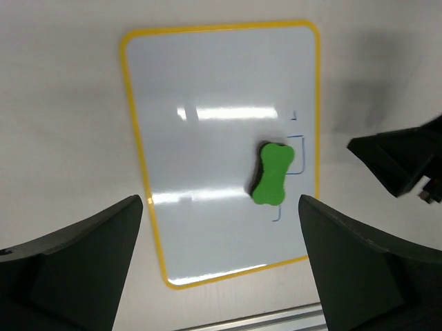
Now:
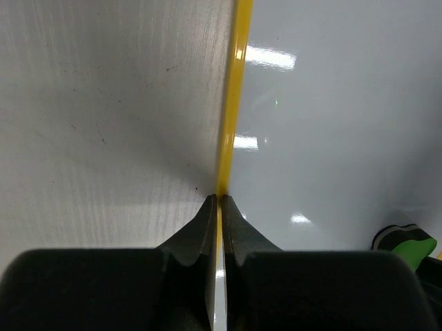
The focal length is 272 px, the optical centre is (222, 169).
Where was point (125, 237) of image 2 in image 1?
[113, 197]
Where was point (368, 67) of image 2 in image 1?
[213, 90]
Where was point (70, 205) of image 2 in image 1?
[84, 179]
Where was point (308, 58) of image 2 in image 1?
[181, 91]
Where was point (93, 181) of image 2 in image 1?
[94, 164]
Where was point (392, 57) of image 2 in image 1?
[223, 83]
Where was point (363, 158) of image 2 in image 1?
[232, 135]
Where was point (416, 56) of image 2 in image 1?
[235, 81]
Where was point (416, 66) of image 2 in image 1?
[238, 85]
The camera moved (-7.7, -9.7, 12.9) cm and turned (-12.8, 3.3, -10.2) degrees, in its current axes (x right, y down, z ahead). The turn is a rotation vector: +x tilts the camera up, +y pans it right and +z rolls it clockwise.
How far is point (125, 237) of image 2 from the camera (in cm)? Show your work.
In image 1: (113, 197)
Lens distortion: small
Corrected for the turn = (113, 197) rotated by (12.8, -3.3, 10.2) degrees = (95, 114)
Parallax in y = 114 - 237 = -123 px
Pixels from centre = 114 - 169 = -55 px
Depth = (focal length * move down - pixels from centre * move ahead) / parallax = (272 * (-9.7) - (-55) * 12.9) / (-123) = (-2638.4 - (-709.5)) / (-123) = -1928.9 / (-123) = 15.7 cm
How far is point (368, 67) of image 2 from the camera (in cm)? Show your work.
In image 1: (213, 90)
Lens distortion: small
Corrected for the turn = (213, 90) rotated by (12.8, -3.3, 10.2) degrees = (217, 16)
Parallax in x = 217 - 368 = -151 px
Pixels from centre = 217 - 222 = -5 px
Depth = (focal length * move right - pixels from centre * move ahead) / parallax = (272 * (-7.7) - (-5) * 12.9) / (-151) = (-2094.4 - (-64.5)) / (-151) = -2029.9 / (-151) = 13.4 cm
